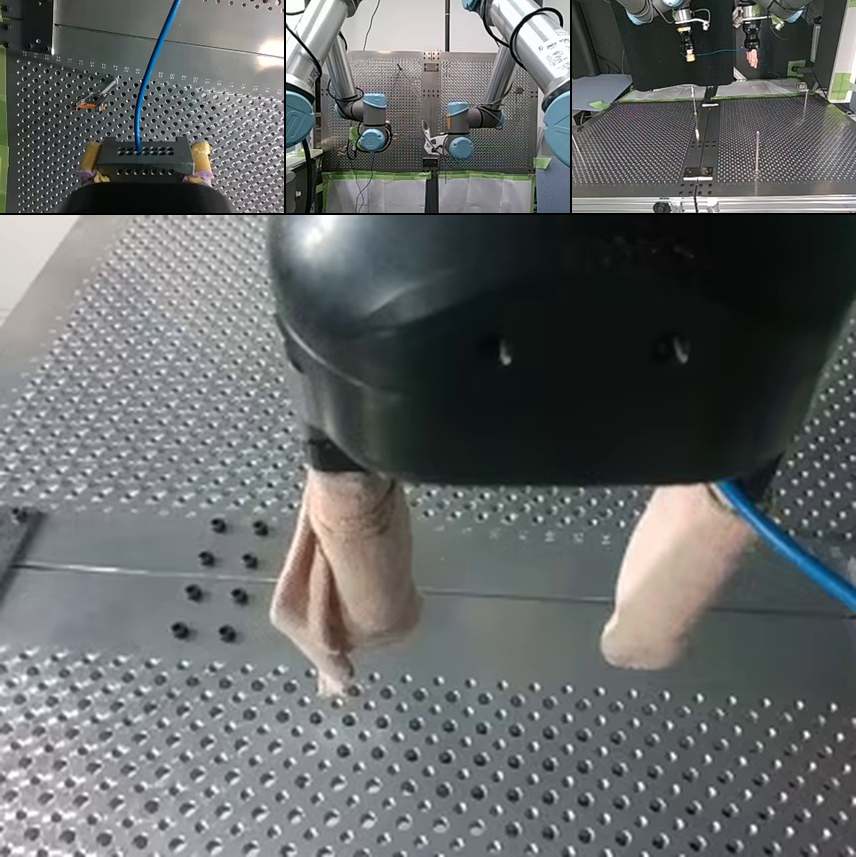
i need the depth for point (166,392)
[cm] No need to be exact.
69

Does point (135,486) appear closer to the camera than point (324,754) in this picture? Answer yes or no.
no

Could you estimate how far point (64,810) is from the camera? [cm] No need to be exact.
46

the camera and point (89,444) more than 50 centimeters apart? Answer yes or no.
yes

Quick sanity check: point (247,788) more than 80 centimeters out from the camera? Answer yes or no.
no

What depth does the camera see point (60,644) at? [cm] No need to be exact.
53

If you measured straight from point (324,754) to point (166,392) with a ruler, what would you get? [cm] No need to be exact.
36

